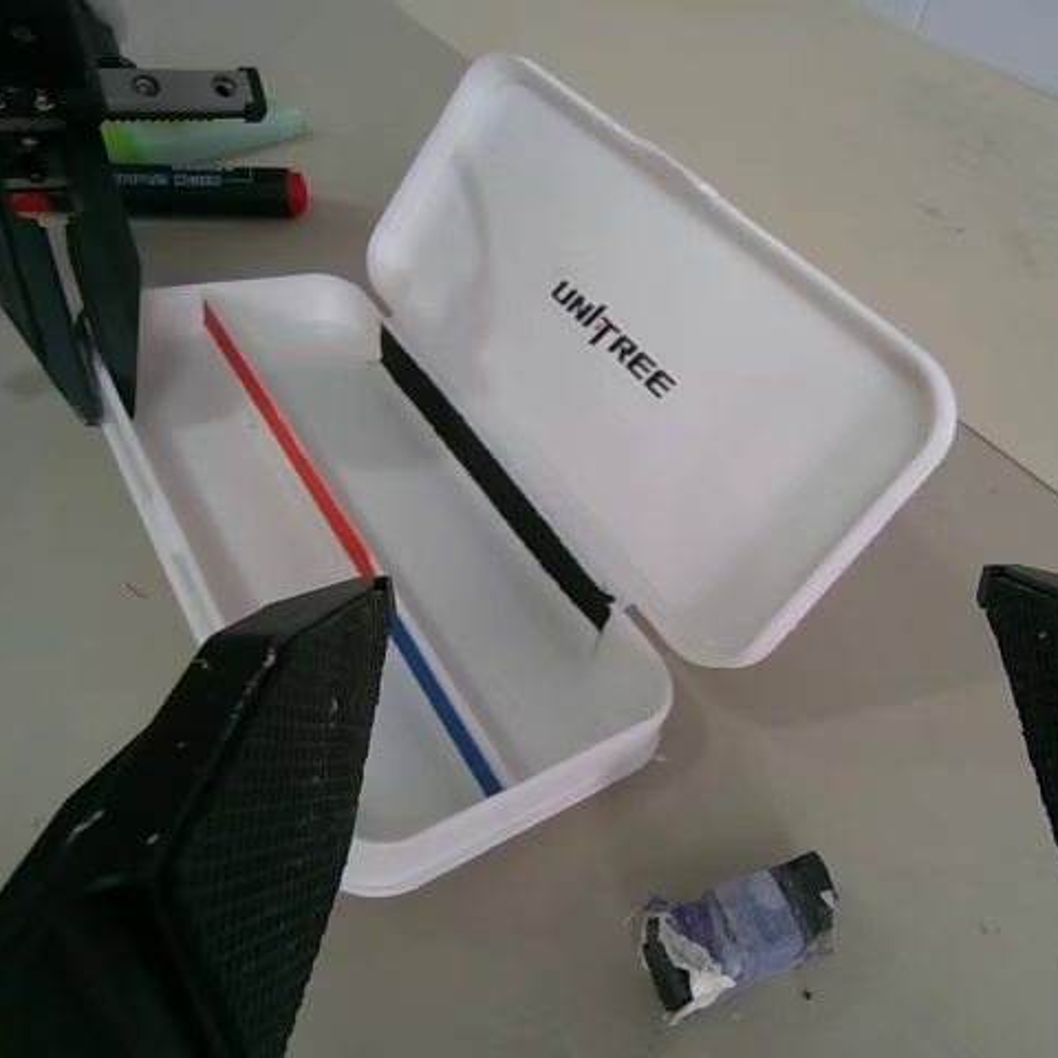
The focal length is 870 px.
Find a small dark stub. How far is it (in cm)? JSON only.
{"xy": [739, 924], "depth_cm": 17.7}
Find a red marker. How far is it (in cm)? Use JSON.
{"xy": [188, 195], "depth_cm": 33.9}
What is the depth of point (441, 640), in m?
0.22
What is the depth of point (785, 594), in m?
0.20
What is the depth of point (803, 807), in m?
0.20
